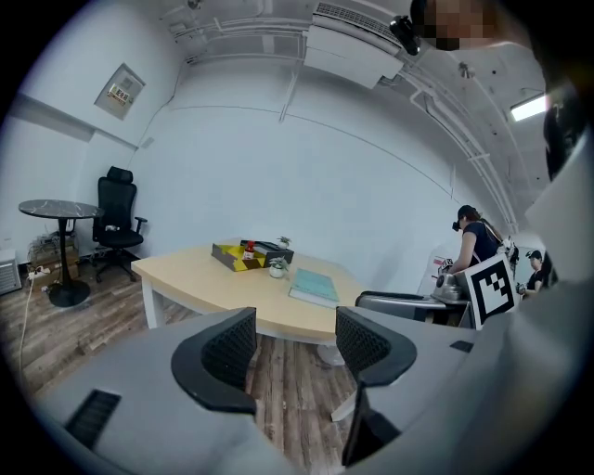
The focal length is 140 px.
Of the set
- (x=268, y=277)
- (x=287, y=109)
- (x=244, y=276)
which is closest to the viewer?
(x=244, y=276)

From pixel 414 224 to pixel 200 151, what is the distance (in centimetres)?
262.1

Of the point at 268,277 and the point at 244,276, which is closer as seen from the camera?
the point at 244,276

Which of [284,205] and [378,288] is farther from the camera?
[378,288]

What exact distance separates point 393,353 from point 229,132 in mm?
1836

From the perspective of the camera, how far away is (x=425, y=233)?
1.450 m

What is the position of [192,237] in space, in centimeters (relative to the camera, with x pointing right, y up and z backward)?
(-112.4, 0.8, -129.2)

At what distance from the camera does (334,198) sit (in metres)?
1.340

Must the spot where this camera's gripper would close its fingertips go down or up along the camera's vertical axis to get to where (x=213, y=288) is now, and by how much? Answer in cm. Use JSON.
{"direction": "down", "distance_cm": 9.2}

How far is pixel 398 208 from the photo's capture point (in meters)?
1.392

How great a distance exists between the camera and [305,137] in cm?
126.5

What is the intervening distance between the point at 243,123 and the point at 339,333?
1.825 m

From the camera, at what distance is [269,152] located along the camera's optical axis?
1.260m

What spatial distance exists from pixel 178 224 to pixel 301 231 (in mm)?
1351

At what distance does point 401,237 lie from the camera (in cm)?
142.9

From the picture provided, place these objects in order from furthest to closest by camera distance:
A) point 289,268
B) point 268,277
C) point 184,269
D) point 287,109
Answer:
point 287,109 > point 289,268 > point 268,277 > point 184,269

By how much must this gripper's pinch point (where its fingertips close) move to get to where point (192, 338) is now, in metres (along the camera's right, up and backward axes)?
(-0.056, 0.007, 0.063)

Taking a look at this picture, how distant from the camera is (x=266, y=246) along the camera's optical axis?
84.2 centimetres

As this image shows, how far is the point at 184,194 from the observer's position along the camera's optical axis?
124.2 cm

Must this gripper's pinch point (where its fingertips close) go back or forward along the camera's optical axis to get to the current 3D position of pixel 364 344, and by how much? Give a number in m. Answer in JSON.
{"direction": "back", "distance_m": 0.049}

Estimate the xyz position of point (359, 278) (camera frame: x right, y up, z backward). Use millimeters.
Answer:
(684, -455, -1442)

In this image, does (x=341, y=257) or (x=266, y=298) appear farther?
(x=341, y=257)

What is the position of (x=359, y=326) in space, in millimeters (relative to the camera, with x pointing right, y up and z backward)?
(35, -51, -69)

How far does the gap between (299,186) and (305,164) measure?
0.763 feet

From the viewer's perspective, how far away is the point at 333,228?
136.9 cm

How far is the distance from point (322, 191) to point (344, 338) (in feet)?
4.488

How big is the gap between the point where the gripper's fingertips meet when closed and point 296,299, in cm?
36.6
